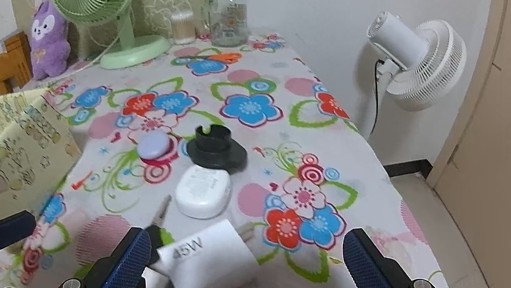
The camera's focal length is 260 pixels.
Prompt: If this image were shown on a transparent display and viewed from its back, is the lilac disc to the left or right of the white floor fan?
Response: right

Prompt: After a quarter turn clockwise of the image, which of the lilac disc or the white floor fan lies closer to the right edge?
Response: the white floor fan

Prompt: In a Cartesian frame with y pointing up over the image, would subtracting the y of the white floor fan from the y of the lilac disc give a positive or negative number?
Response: negative

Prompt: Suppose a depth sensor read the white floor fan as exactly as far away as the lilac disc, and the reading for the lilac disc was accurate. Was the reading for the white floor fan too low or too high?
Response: too low

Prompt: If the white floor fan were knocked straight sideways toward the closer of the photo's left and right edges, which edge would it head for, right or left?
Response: right

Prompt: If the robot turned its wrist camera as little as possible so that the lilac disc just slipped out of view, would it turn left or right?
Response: right

